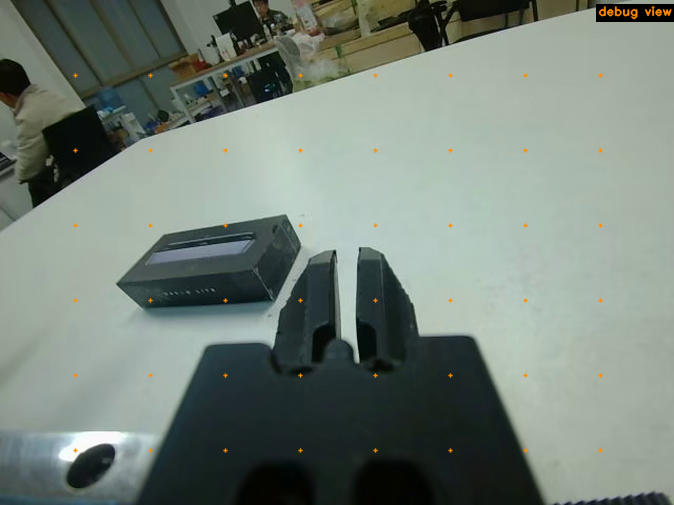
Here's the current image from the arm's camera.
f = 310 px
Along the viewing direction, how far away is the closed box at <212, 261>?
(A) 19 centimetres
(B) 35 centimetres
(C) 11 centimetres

(A)

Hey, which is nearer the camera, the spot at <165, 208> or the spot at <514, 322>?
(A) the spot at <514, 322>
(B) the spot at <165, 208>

(A)

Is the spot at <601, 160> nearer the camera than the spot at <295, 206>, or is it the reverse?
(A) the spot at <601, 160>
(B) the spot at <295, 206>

(A)

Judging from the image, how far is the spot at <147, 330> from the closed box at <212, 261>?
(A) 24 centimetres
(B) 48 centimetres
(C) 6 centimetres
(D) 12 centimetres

(C)

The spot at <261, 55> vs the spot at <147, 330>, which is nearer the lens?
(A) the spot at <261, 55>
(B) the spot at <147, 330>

(B)

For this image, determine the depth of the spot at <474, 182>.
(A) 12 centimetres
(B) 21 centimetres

(B)

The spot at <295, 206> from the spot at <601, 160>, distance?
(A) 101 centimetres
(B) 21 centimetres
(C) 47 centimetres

(B)

